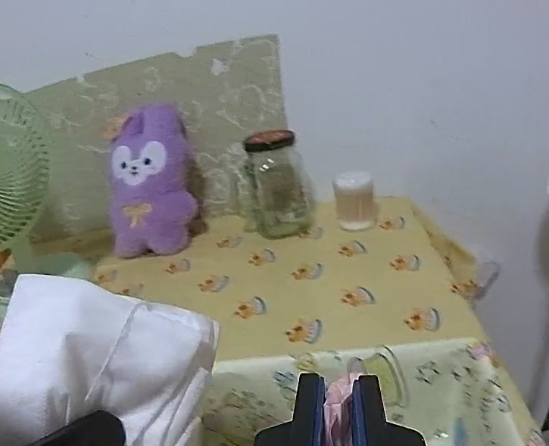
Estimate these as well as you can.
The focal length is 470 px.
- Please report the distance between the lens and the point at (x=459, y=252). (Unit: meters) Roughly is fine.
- Estimated at 0.76 meters.
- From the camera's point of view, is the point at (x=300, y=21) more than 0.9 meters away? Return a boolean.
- False
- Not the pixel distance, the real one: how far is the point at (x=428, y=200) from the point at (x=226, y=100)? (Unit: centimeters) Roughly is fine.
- I'd say 37 centimeters.
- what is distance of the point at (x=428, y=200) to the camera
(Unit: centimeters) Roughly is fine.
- It's roughly 76 centimeters from the lens.
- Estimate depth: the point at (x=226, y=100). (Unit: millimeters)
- Roughly 704 millimeters.
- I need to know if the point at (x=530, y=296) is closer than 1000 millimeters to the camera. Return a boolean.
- True
